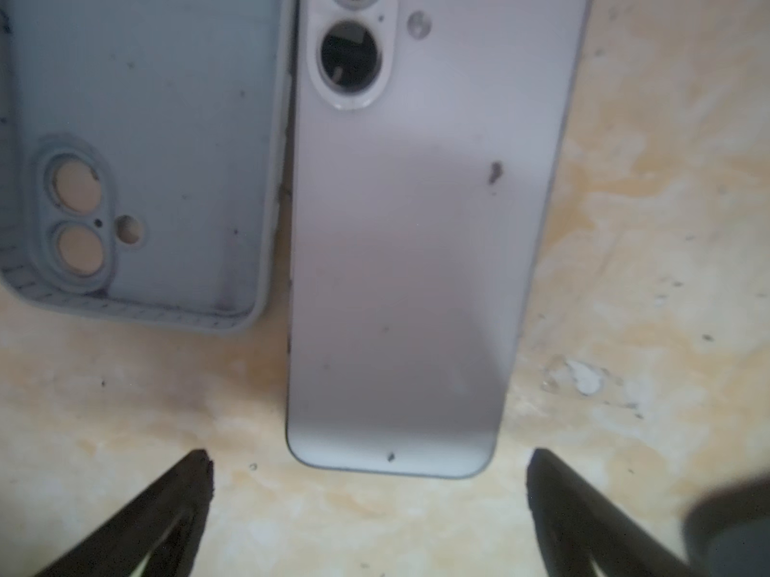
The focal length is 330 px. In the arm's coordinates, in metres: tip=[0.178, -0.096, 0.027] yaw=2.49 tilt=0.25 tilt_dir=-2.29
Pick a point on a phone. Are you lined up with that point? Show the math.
Phone: at (434, 94)
Where the gripper would land: (364, 437)
Error right in the picture ≈ 0.018 m
Error up in the picture ≈ 0.097 m
Picture right, in the arm's axes = (cos(yaw), sin(yaw)) = (cos(2.49), sin(2.49)) = (-0.795, 0.606)
Picture up, in the arm's axes = (-sin(yaw), cos(yaw)) = (-0.606, -0.795)
Move = error right · picture right + error up · picture up = 0.018 · (-0.795, 0.606) + 0.097 · (-0.606, -0.795) = (-0.073, -0.066) m
Target = tip + move = (0.178, -0.096) + (-0.073, -0.066) = (0.105, -0.162) m
Length of the move = √((-0.073)² + (-0.066)²) = 0.098 m
Lined up (within 0.02 m)? 0.098 ≥ 0.02, so no
